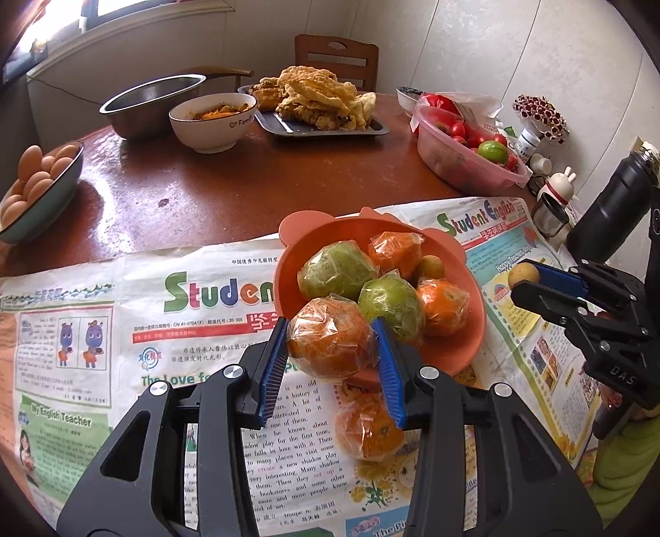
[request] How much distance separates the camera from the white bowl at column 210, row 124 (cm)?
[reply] 22.5 cm.
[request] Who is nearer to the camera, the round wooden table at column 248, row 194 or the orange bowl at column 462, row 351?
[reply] The orange bowl is closest.
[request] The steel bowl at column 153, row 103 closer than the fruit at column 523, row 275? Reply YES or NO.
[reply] NO
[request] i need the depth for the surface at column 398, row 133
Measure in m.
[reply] Looks like 0.412 m.
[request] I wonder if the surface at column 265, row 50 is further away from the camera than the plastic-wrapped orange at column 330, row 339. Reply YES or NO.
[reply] YES
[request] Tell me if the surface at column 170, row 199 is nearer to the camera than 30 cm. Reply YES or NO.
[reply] YES
